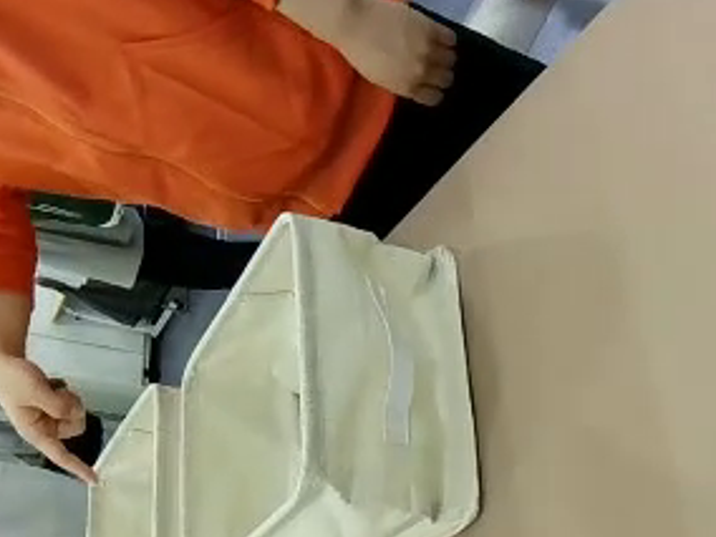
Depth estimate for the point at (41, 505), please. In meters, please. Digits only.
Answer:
1.605
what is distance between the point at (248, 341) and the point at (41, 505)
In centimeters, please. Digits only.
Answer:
102.2
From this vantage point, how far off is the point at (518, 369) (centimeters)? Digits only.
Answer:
58.3
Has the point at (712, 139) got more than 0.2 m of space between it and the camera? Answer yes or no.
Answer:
yes
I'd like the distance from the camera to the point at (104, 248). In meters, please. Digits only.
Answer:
2.594
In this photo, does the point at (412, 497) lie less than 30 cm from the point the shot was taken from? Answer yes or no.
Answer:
no
